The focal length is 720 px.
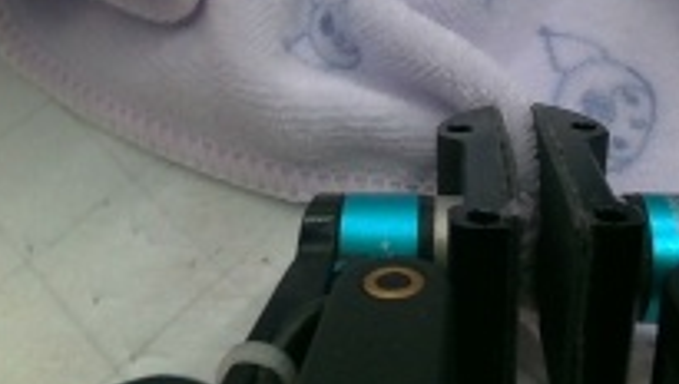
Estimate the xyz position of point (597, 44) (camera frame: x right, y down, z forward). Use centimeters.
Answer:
(5.4, -3.1, 14.1)

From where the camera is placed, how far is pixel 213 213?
6.07 inches

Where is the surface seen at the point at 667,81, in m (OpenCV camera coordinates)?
(0.066, -0.022, 0.136)

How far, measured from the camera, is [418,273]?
7.3 centimetres

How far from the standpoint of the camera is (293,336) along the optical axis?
0.075 m

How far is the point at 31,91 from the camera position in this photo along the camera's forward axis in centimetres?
17.8

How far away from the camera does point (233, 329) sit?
0.145 m

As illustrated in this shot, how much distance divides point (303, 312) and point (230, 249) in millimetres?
72

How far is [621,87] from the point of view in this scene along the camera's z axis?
13.7cm

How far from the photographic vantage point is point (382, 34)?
0.132 meters

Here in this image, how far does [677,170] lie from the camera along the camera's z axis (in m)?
0.130

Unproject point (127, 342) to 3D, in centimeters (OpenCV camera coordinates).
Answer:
(-4.0, 2.9, 14.9)

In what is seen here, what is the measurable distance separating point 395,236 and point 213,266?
0.235 feet

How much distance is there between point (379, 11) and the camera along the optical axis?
0.436 ft
